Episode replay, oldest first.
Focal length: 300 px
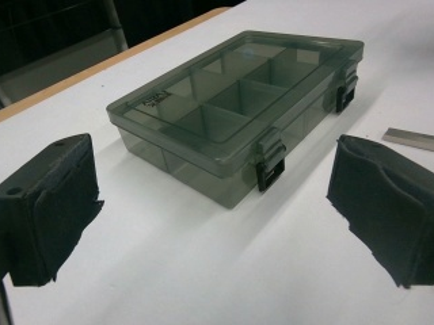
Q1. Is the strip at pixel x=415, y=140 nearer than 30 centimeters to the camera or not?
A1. Yes.

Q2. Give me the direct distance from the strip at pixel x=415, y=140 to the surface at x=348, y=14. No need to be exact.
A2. roughly 35 centimeters

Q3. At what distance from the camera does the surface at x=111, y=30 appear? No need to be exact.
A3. Estimated at 179 centimeters.

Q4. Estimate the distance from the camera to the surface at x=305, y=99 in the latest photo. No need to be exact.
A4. About 22 centimeters from the camera.

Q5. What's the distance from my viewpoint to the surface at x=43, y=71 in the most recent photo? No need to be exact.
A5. Looks like 157 centimeters.

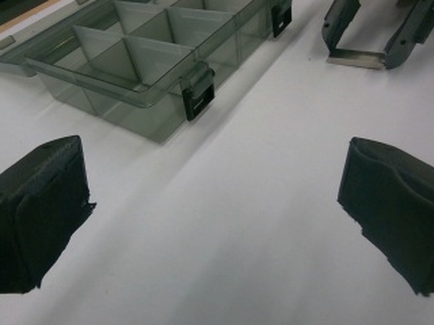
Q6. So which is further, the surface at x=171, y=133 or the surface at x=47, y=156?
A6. That's the surface at x=171, y=133.

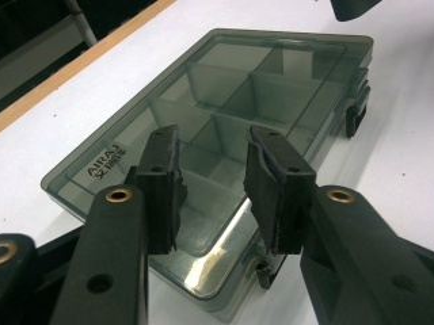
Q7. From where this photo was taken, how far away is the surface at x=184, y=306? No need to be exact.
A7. Roughly 15 centimeters.

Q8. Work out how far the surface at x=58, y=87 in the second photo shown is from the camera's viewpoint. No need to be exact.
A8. 21 centimeters from the camera.

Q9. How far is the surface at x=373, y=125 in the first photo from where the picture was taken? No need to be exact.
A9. 26 centimeters.

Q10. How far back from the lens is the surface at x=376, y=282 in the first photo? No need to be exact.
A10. That's 15 centimeters.

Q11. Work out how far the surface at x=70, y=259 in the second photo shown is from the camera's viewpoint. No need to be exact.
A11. Its depth is about 14 centimeters.

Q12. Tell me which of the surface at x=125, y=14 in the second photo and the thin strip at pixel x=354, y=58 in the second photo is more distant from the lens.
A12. That's the surface at x=125, y=14 in the second photo.

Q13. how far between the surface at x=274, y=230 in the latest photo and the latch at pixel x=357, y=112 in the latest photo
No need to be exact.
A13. It comes to 13 centimeters.

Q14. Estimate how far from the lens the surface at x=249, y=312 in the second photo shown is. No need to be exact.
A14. About 12 centimeters.

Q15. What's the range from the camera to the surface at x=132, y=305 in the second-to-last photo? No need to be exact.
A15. The surface at x=132, y=305 in the second-to-last photo sits about 13 centimeters away.

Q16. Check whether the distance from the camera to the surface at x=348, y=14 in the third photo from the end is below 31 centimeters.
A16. No.

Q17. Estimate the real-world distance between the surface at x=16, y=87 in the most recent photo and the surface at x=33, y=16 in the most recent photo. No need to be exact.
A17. Just about 41 centimeters.

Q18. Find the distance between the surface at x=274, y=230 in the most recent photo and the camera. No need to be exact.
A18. Estimated at 9 centimeters.

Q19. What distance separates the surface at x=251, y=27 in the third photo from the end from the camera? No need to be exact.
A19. 50 centimeters.

